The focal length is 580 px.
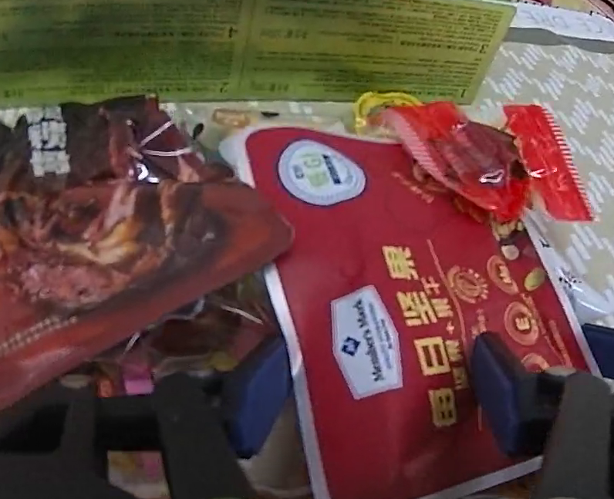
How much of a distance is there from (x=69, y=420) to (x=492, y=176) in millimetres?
167

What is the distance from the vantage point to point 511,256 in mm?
189

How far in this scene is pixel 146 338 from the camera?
0.518 ft

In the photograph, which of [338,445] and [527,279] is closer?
[338,445]

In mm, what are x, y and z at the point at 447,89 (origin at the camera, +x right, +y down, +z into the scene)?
(77, -90, 305)

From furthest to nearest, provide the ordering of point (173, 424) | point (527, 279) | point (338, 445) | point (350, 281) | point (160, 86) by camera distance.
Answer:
point (160, 86) → point (527, 279) → point (350, 281) → point (338, 445) → point (173, 424)

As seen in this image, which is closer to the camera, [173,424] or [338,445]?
[173,424]

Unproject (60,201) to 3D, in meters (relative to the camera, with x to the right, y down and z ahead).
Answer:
(-0.082, -0.014, 0.178)

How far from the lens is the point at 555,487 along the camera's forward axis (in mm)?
63

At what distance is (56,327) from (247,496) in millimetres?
99

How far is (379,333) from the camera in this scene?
15.5 centimetres

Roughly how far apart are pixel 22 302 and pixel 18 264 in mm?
14

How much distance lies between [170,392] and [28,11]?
0.20 meters

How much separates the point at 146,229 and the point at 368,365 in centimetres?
7.7

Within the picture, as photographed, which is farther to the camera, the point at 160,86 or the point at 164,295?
the point at 160,86

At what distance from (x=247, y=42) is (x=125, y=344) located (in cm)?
15.8

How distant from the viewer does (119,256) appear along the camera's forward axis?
6.47 inches

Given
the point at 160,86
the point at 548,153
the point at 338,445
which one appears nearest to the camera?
the point at 338,445

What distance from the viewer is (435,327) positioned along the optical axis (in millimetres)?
158

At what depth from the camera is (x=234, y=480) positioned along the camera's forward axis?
71mm

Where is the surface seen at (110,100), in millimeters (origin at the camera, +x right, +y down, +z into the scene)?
(-79, -57, 213)

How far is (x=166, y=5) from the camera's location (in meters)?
0.23

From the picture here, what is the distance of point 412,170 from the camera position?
0.649ft
